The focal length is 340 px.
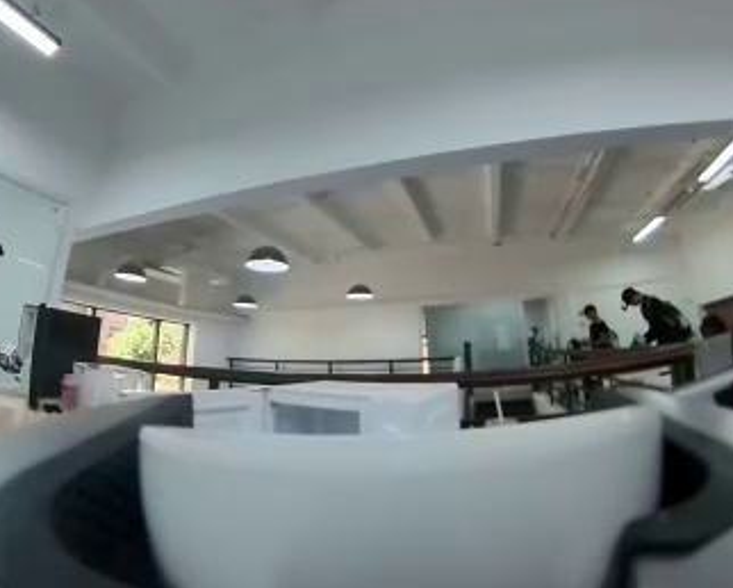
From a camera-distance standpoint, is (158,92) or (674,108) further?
(158,92)

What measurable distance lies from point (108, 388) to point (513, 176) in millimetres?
5285

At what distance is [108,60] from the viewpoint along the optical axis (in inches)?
94.61

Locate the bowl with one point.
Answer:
[406, 557]

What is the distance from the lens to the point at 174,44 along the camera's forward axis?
2.48 metres

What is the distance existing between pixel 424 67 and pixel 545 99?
2.595ft

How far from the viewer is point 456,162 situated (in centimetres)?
179.4

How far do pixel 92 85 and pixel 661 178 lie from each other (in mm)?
7739

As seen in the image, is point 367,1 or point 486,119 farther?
point 367,1

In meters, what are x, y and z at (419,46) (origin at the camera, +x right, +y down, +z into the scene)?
(0.343, -1.626, 1.880)

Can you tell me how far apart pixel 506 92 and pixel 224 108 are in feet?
7.09

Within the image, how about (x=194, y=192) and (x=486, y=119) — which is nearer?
(x=486, y=119)

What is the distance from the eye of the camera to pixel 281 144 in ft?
6.98

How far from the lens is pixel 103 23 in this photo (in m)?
1.92

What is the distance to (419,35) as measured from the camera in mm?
1897

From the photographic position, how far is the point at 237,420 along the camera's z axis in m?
0.82

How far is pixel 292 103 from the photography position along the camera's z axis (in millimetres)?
2161

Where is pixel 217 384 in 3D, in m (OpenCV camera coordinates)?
(-0.933, 0.584, 2.107)
